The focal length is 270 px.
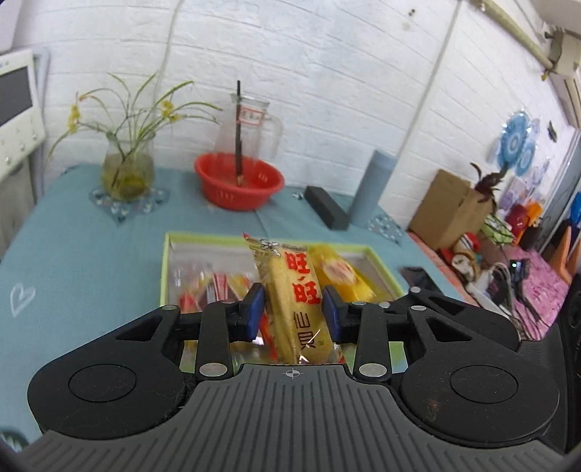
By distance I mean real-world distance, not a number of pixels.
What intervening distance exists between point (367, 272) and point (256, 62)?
471 millimetres

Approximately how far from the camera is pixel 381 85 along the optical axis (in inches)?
24.02

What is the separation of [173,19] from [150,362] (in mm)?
590

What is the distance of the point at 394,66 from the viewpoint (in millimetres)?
585

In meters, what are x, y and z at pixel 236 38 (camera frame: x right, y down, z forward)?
(-0.123, -0.389, 0.450)

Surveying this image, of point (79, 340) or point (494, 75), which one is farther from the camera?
point (494, 75)

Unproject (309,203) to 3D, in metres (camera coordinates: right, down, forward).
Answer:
(0.031, -0.057, 0.655)

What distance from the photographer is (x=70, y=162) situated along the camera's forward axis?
45.7cm

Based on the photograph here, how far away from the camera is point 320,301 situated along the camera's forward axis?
14.3 cm

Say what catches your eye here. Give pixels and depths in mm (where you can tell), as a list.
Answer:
- red basket (238, 185)
- yellow rice cracker packet (294, 301): 138 mm
- cardboard box (446, 210): 818 mm
- glass jug (251, 123)
- blue cylinder (374, 189): 598 mm
- black box (326, 212): 599 mm

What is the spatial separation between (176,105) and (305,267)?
1.680 ft

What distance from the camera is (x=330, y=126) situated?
643 millimetres

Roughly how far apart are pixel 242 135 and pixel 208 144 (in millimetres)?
114

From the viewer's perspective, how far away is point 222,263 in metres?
0.317

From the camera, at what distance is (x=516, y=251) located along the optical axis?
893 mm

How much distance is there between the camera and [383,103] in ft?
2.113

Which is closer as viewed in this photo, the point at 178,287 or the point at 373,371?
the point at 373,371
